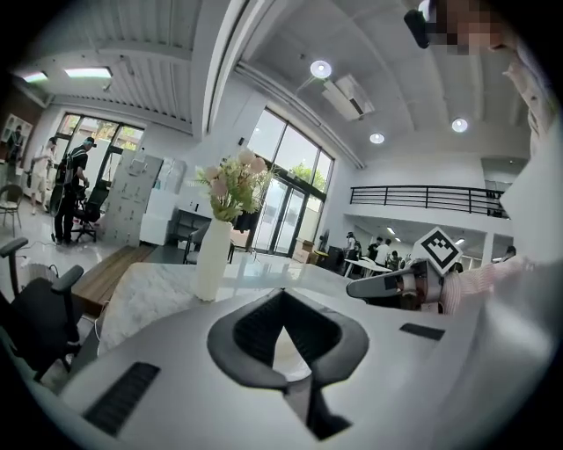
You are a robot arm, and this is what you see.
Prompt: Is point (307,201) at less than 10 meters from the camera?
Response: Yep

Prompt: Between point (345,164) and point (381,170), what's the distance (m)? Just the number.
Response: 1.56

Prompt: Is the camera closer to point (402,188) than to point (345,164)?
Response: Yep

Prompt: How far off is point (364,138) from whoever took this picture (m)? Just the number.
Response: 4.56

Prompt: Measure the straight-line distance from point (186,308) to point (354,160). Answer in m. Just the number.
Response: 6.60

